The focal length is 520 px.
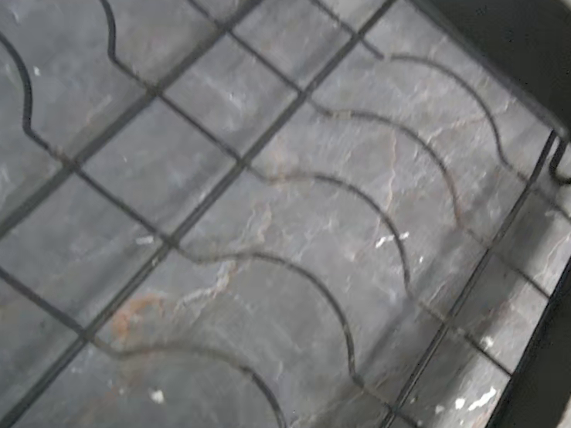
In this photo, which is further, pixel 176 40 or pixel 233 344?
pixel 176 40

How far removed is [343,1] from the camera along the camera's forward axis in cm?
24.7

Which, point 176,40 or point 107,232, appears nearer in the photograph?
point 107,232

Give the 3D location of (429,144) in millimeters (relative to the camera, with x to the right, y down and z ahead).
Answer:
(63, -29, 226)

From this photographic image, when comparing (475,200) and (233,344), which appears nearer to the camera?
(233,344)

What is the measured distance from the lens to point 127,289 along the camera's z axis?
0.669ft

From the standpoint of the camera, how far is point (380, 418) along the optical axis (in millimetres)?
189

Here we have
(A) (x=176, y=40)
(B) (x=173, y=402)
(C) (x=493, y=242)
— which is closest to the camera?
(B) (x=173, y=402)

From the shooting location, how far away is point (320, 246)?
0.21 metres

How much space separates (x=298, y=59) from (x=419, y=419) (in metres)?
0.15

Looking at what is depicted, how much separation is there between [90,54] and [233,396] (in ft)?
0.43

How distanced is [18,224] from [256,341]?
8.4 cm

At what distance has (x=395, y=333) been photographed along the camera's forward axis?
19.9 cm

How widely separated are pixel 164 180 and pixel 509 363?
149 mm

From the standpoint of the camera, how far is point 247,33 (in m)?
0.24

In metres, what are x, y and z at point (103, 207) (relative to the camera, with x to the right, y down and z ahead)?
(-0.059, -0.001, 0.213)

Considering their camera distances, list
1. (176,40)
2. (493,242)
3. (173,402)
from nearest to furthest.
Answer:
(173,402)
(493,242)
(176,40)

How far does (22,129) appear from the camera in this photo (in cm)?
22.1

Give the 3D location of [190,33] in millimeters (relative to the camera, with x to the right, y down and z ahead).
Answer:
(-33, -66, 237)

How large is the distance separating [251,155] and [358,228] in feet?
0.16

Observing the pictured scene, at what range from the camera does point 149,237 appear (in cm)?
21.0

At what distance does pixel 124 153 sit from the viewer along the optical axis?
0.720 ft

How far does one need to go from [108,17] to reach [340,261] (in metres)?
0.12
